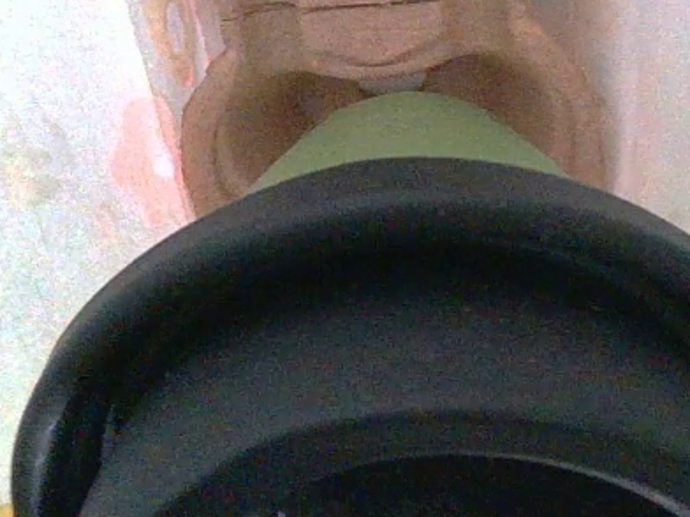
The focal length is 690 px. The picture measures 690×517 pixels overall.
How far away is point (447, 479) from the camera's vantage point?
0.061 m

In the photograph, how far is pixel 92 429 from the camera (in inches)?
2.78

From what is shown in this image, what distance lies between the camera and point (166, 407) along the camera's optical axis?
0.202 ft

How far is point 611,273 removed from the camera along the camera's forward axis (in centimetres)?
6.1

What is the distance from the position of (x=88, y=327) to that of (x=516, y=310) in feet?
0.126

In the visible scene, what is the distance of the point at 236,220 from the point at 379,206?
1.3cm

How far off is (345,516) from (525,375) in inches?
0.92

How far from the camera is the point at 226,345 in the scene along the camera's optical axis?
61mm

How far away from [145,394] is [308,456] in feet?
0.078

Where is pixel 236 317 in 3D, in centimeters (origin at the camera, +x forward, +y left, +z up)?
(6.3, 1.0, -0.5)

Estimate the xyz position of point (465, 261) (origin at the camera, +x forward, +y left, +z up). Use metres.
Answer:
(0.061, -0.011, 0.000)

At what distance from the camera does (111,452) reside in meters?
0.066

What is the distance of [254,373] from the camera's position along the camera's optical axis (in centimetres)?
5.6

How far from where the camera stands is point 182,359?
6.5 centimetres

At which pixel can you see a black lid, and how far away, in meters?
(426, 338), 0.053 meters
